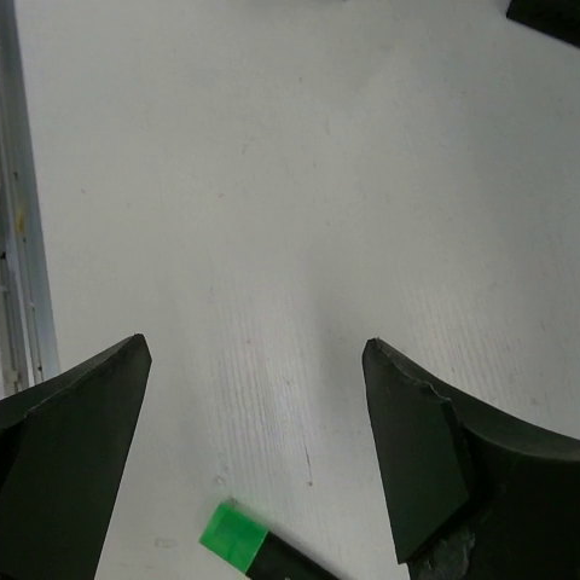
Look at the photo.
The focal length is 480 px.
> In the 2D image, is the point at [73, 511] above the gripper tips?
no
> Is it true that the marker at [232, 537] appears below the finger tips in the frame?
yes
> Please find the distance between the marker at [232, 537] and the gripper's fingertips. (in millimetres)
166
